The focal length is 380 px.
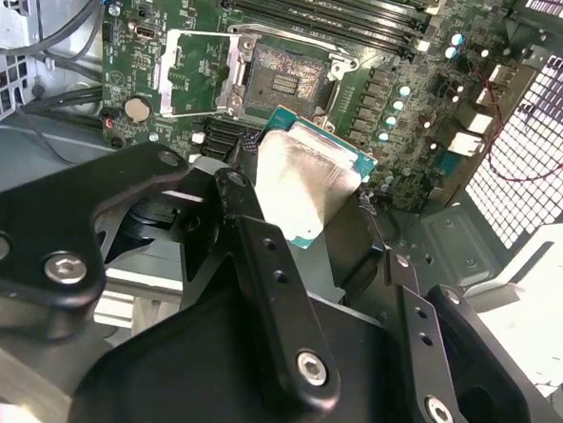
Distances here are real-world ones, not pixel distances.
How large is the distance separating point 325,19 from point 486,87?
0.131 meters

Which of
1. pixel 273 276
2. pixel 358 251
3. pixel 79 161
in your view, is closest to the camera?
pixel 273 276

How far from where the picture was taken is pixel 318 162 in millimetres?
141

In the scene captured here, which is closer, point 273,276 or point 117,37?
point 273,276

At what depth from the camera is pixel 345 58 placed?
0.286 meters

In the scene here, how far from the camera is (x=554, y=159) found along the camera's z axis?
0.231 meters

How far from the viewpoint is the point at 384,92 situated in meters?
0.303

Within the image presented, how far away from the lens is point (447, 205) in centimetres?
33.0

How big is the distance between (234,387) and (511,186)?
26.6 cm

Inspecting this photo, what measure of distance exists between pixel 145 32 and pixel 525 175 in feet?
0.922

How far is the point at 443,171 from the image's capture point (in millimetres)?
339

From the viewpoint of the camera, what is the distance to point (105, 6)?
0.844 feet

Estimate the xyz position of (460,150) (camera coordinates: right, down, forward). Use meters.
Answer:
(0.143, -0.049, 0.301)

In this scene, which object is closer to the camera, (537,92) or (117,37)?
(537,92)

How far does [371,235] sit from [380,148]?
0.726ft

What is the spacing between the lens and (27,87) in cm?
30.3

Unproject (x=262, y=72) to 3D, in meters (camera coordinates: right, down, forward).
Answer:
(-0.015, -0.107, 0.290)

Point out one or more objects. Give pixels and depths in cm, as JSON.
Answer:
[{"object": "cover", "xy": [195, 73], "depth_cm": 29.5}, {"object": "cpu", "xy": [310, 182], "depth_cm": 14.6}]
